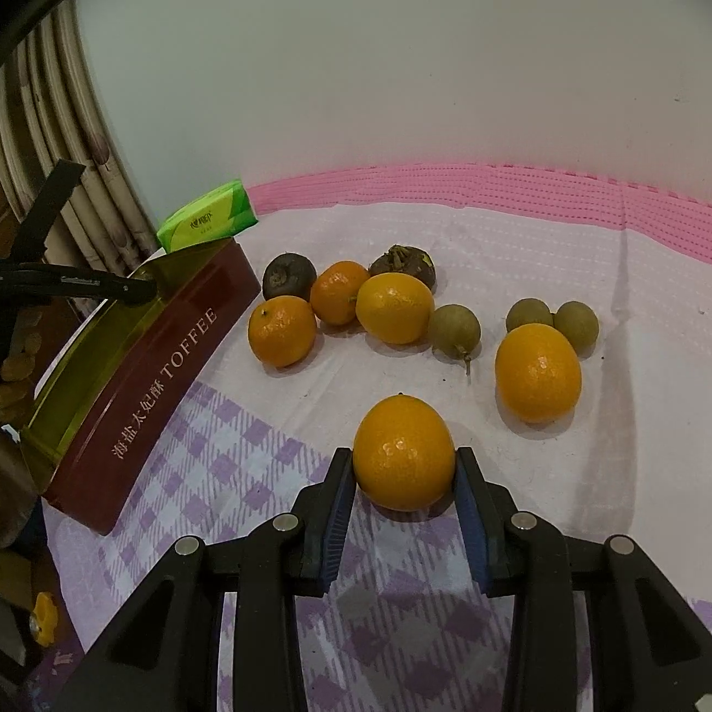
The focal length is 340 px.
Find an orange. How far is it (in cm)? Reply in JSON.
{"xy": [403, 446], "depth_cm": 10.0}
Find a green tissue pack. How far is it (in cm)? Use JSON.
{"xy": [220, 213], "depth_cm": 35.3}
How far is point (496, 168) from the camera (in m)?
0.342
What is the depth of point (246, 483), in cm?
13.8
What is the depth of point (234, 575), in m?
0.060
